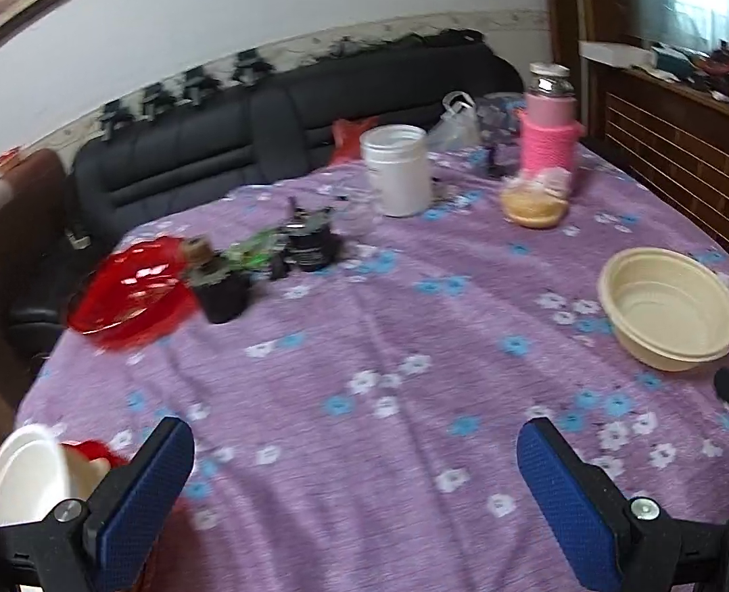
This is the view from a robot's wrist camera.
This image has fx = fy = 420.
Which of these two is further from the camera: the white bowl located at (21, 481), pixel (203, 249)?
Pixel (203, 249)
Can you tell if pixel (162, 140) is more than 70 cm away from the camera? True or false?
True
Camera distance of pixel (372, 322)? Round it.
41 cm
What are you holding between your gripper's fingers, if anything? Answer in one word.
Nothing
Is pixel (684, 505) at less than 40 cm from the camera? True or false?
True
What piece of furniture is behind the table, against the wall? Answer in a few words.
A black sofa
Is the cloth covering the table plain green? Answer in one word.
No
